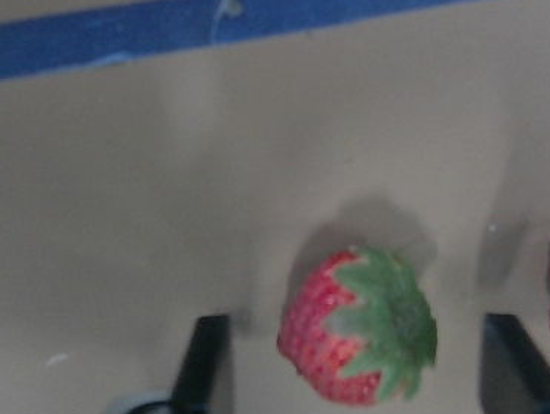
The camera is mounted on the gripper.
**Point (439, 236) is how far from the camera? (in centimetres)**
15.4

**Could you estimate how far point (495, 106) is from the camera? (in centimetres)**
13.4

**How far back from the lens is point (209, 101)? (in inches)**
4.9

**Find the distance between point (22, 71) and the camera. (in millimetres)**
116

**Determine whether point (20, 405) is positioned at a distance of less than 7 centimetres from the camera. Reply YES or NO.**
NO.

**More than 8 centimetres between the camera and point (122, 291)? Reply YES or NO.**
YES.

